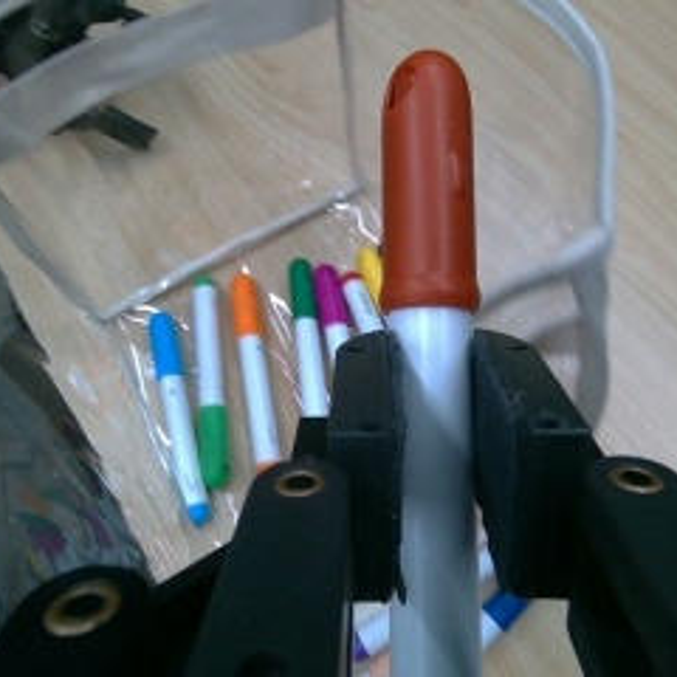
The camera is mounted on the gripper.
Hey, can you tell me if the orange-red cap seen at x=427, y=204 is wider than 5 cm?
nope
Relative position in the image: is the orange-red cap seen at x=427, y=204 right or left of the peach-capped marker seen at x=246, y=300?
right
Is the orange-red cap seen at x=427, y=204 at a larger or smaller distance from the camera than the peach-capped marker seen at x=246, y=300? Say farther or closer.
closer
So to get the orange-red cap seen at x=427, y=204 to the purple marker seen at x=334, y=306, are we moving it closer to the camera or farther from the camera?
farther
